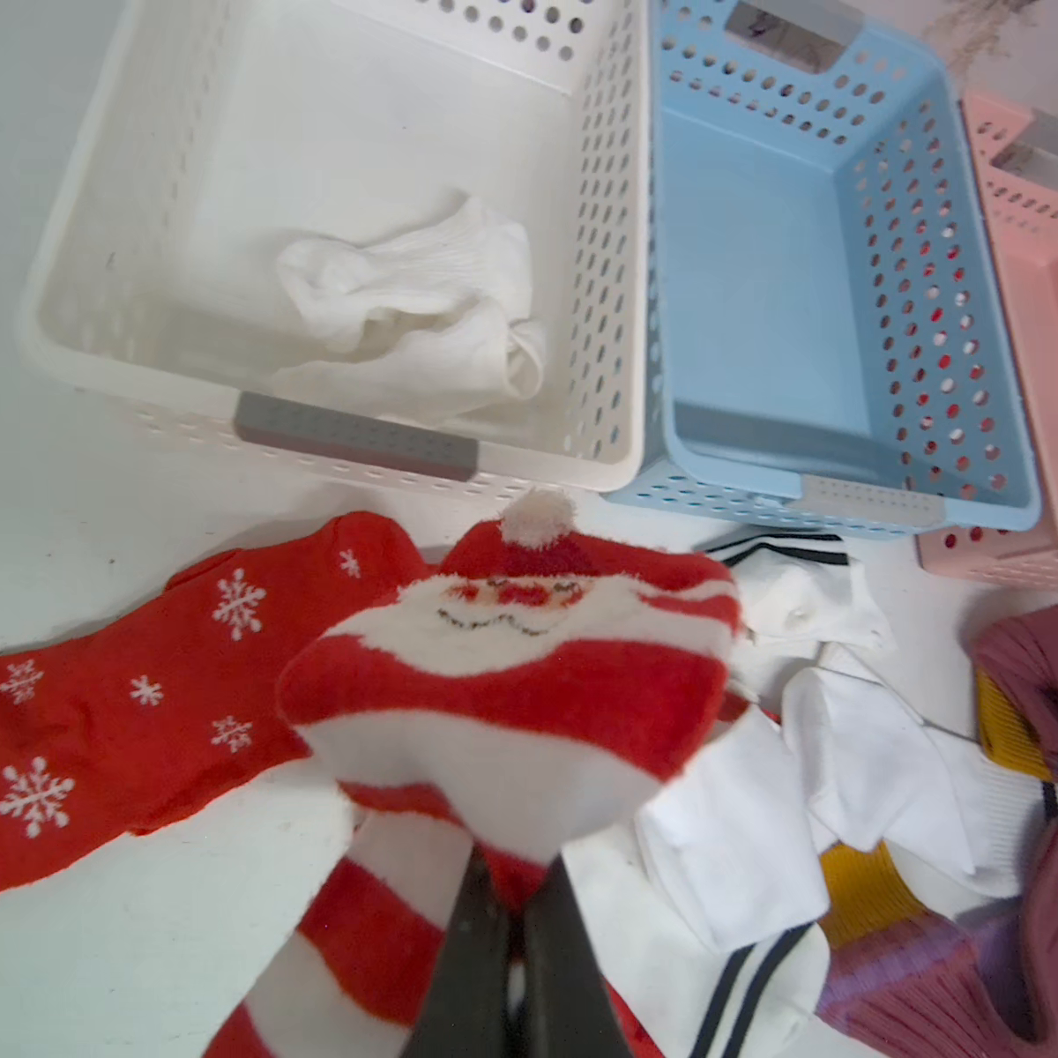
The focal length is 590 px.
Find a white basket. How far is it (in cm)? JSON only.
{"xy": [278, 122], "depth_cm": 31.3}
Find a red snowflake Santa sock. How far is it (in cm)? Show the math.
Location: (13, 758)
Edges: (16, 653), (111, 839)
Apparent span = sqrt((111 - 16)**2 + (839 - 653)**2) = 209 px
Real span ~ 7.4 cm
Depth = focal length * real span / apparent span = 590 * 7.4 / 209 = 20.9 cm
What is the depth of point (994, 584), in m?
0.387
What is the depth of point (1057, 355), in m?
0.469
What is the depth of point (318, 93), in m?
0.325
